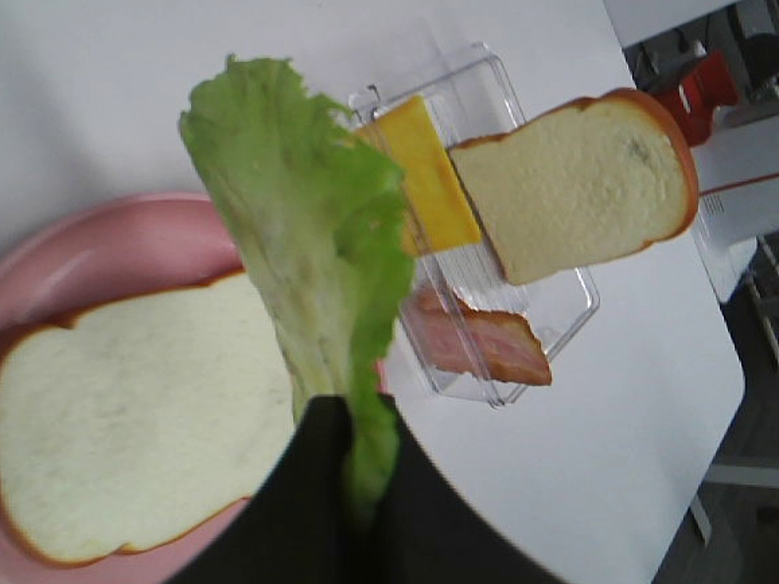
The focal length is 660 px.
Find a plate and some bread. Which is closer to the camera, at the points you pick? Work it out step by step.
Plate: pixel (147, 242), depth ≈ 29.6 cm
Bread: pixel (588, 183), depth ≈ 39.9 cm
Comparison: 29.6 < 39.9
Closer: plate
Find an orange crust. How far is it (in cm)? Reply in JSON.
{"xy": [12, 337], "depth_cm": 25.0}
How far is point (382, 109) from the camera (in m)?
0.344
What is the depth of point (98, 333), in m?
0.264
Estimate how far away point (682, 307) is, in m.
0.640
